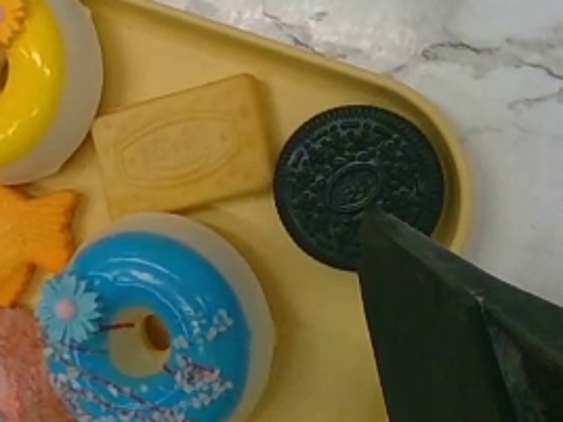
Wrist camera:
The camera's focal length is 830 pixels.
> Estimate how far the spot at (444,404) lies from the spot at (101,410) in the physical scene.
Options: 8.0 cm | 14.3 cm
14.3 cm
> Which has the larger depth value, the spot at (444,404) or the spot at (101,410)?
Options: the spot at (101,410) | the spot at (444,404)
the spot at (101,410)
> So how far away from us is the spot at (282,341) in this picture?
Options: 17.0 cm | 25.0 cm | 7.8 cm | 11.5 cm
25.0 cm
> What's the distance from my viewpoint to the spot at (13,19)?
Options: 23.5 cm | 14.3 cm
23.5 cm
> What's the z-distance of the spot at (549,240) from the camera?
Options: 23.2 cm | 50.6 cm
23.2 cm
> Need depth of the spot at (416,192) from the camera.
Options: 6.2 cm | 22.5 cm | 11.8 cm
22.5 cm
